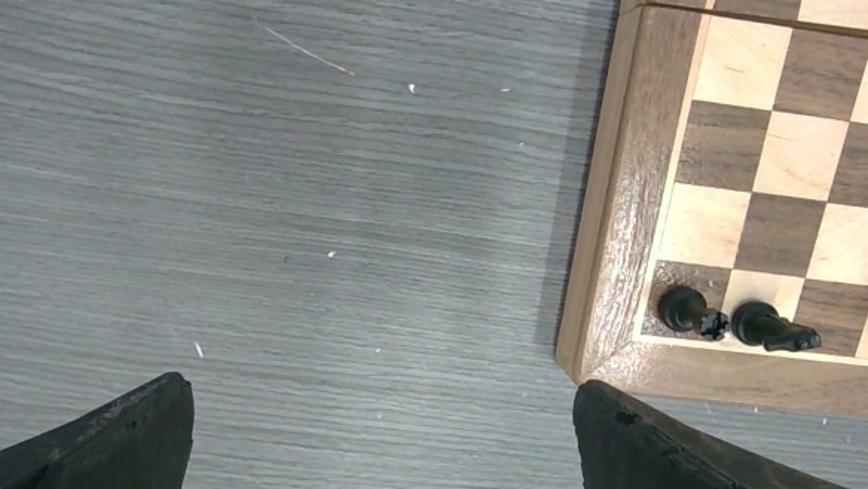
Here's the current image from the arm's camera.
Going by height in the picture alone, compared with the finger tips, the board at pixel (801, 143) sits higher.
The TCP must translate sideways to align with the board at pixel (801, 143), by 15.5 cm right.
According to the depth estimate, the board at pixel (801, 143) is 23.6 cm from the camera.
